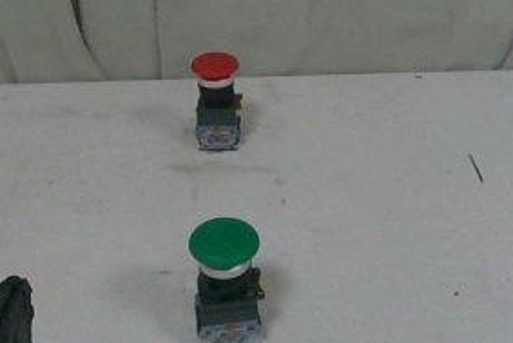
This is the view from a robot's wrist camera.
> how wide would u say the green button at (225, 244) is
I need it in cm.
3.8 centimeters
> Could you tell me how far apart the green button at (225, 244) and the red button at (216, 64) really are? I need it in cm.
21.0 centimeters
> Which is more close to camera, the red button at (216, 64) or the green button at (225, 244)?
the green button
